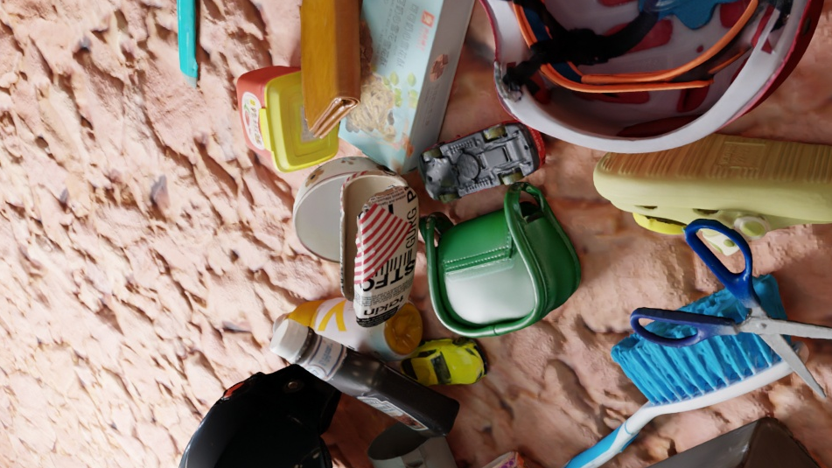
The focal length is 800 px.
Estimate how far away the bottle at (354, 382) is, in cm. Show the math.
Opposite edges: (274, 330), (454, 424)
Actual span ~ 20.1 cm
Span in pixels = sqrt((454 - 274)**2 + (424 - 330)**2) = 203 px
Depth = focal length * actual span / span in pixels = 800 * 20.1 / 203 = 79.2 cm
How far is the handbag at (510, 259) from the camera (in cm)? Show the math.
Opposite edges: (430, 298), (573, 245)
Actual span ~ 13.4 cm
Span in pixels = sqrt((573 - 430)**2 + (298 - 245)**2) = 153 px
Depth = focal length * actual span / span in pixels = 800 * 13.4 / 153 = 70.1 cm
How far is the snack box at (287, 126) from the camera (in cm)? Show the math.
Opposite edges: (287, 66), (287, 172)
Actual span ~ 10.1 cm
Span in pixels = 172 - 66 = 106 px
Depth = focal length * actual span / span in pixels = 800 * 10.1 / 106 = 76.2 cm
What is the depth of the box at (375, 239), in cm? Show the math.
Opposite edges: (379, 171), (379, 324)
Actual span ~ 14.1 cm
Span in pixels = 324 - 171 = 153 px
Depth = focal length * actual span / span in pixels = 800 * 14.1 / 153 = 73.7 cm
